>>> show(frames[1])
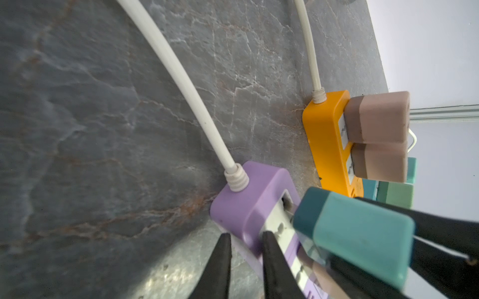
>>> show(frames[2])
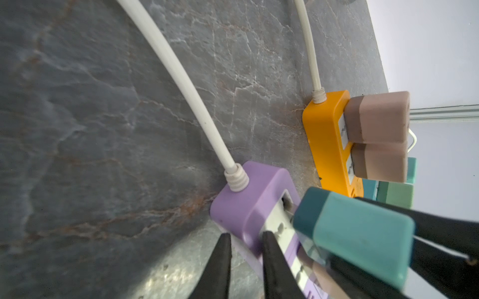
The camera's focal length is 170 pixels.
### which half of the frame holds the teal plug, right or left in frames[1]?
Right.

